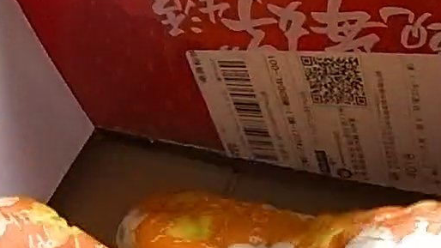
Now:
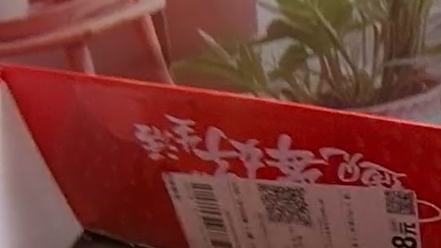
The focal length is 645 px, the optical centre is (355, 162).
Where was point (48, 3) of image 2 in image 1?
out of view
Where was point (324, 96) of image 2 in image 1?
out of view
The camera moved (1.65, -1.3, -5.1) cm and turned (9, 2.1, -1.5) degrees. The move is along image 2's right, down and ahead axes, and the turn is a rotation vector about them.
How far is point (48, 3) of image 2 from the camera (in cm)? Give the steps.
In image 1: out of view, so can't triangulate
Estimated depth ≈ 70.9 cm
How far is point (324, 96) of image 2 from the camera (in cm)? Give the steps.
In image 1: out of view, so can't triangulate
Estimated depth ≈ 88.8 cm
